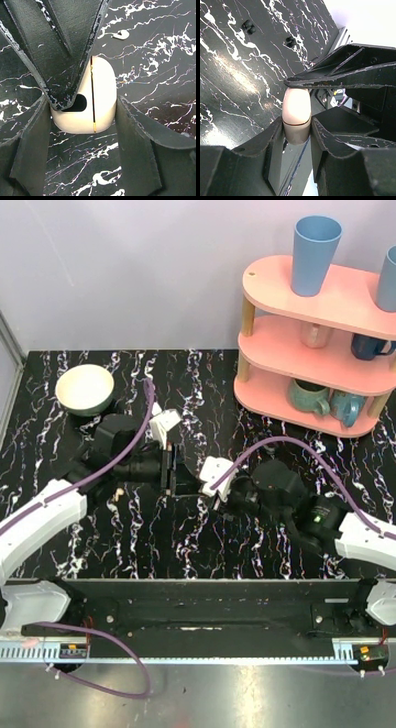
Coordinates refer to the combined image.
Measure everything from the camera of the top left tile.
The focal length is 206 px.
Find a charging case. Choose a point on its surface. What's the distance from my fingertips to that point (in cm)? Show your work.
Where the fingertips would meet: at (83, 99), depth ~ 14.9 cm
Charging case: at (102, 86), depth ~ 12.7 cm
Forward = object depth - fingertip depth = 12.7 - 14.9 = -2.2 cm
Right of the fingertips ~ 1.2 cm
Down from the fingertips ~ -1.1 cm
Straight-line distance = sqrt(forward**2 + right**2 + down**2) = sqrt((-2.2)**2 + 1.2**2 + (-1.1)**2) = 2.7 cm
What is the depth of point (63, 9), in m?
0.101
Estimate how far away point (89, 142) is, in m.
0.331
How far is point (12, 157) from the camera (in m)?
0.066
